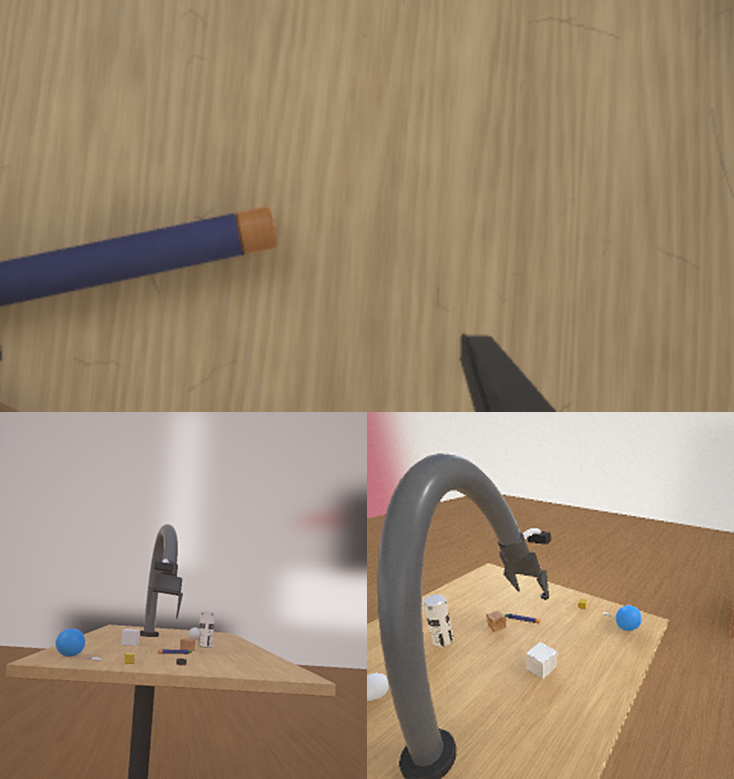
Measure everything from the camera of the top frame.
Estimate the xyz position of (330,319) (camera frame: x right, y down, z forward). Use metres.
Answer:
(-0.013, 0.039, 0.252)

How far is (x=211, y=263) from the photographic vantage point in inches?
9.76

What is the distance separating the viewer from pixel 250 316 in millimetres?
249

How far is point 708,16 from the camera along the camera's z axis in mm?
272

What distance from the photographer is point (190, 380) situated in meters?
0.24

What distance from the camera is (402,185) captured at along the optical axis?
257 mm

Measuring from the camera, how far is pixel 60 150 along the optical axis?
244 mm

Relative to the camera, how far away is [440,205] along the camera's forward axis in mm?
258

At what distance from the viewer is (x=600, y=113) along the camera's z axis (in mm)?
266

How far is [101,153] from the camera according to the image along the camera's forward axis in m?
0.24
